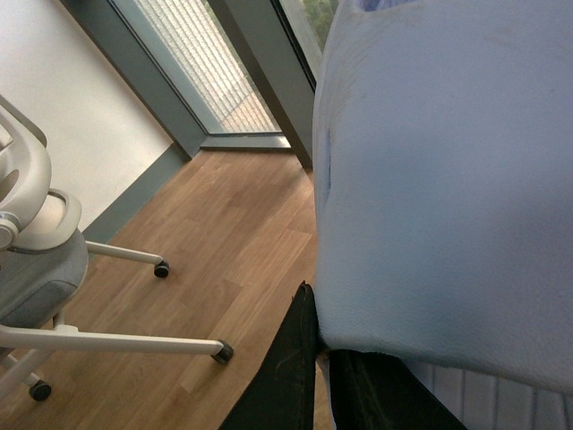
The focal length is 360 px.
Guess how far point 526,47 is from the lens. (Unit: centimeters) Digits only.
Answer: 6.9
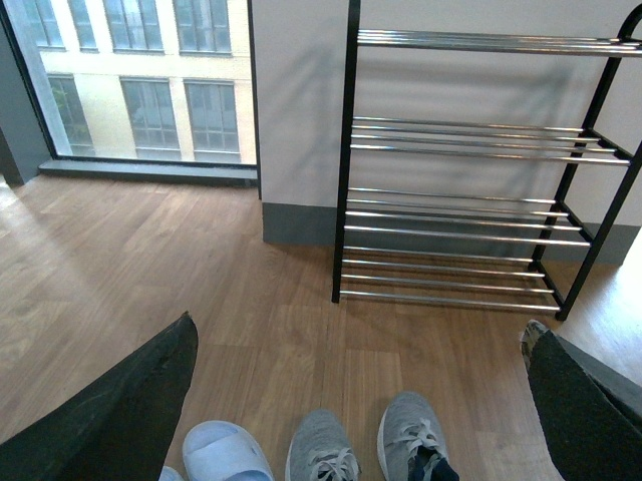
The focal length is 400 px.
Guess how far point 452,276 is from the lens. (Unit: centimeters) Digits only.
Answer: 97.4
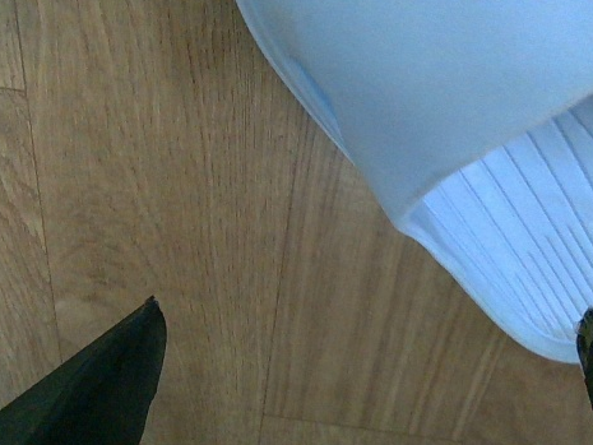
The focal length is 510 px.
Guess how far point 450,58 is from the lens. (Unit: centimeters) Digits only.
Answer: 11.5
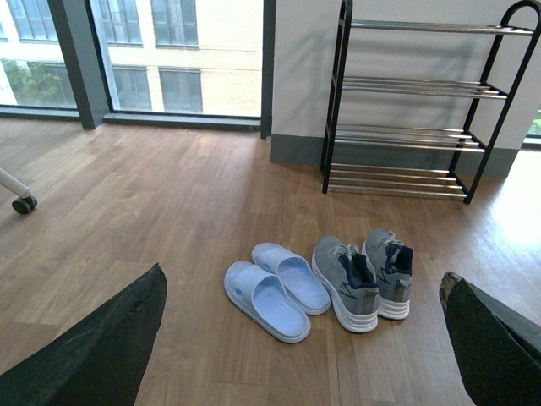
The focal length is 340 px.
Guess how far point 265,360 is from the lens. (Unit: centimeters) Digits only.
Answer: 63.4
